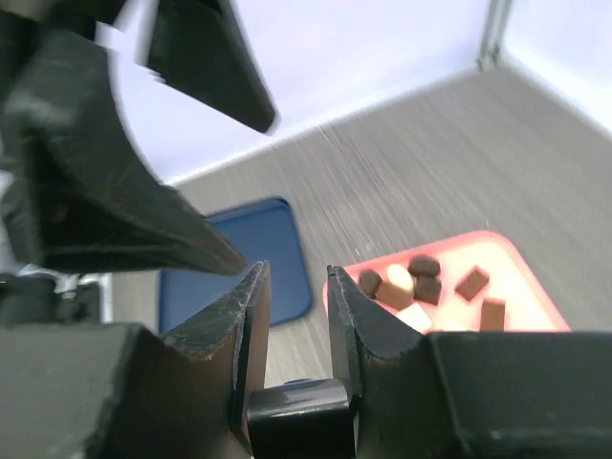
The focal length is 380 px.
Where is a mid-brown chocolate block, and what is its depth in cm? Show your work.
Position in the image: (470, 286)
Edges: (461, 296), (484, 271)
Size in pixels = √((484 - 461)² + (296 - 271)²) = 34 px
Physical size ≈ 3.6 cm
Depth = focal length × physical size / size in pixels = 380 × 3.6 / 34 = 40.2 cm
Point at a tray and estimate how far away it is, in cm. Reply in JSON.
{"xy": [532, 311], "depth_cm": 37.8}
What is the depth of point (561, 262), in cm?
40.6
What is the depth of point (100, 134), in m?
0.085
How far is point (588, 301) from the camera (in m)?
0.377
